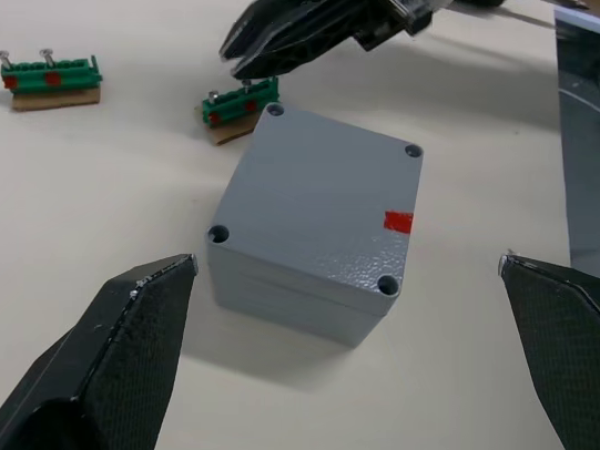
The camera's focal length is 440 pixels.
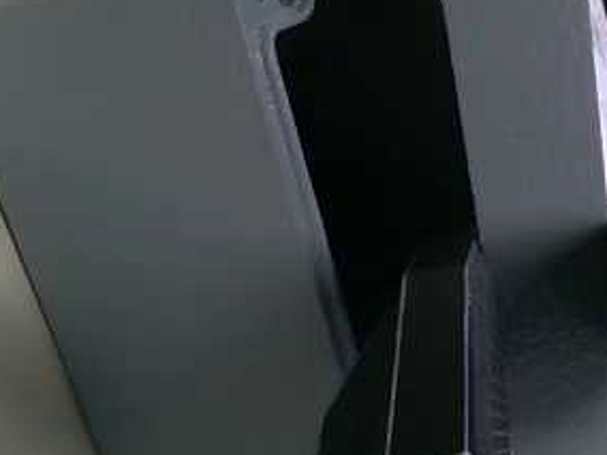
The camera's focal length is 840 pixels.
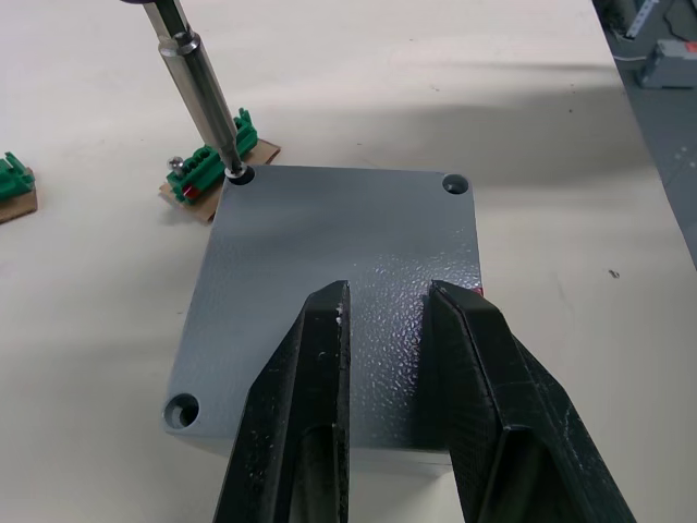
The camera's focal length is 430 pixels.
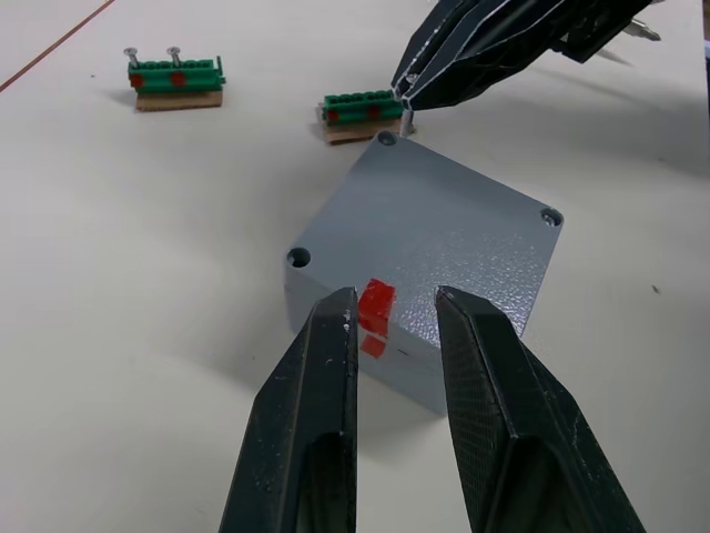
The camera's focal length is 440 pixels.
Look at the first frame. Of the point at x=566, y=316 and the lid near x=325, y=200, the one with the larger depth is the lid near x=325, y=200.
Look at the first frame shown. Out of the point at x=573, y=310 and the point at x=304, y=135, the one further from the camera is the point at x=304, y=135.
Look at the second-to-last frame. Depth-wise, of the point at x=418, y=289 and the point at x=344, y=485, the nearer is the point at x=344, y=485.
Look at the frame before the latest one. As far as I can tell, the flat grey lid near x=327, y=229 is 4 inches from the camera.
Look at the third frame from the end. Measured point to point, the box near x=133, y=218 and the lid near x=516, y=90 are 2 inches apart.
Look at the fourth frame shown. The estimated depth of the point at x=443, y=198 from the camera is 6 inches.
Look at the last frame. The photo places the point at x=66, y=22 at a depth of 11 inches.
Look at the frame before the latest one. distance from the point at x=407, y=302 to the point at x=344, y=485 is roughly 2 inches
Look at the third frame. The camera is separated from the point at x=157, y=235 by 7 inches.
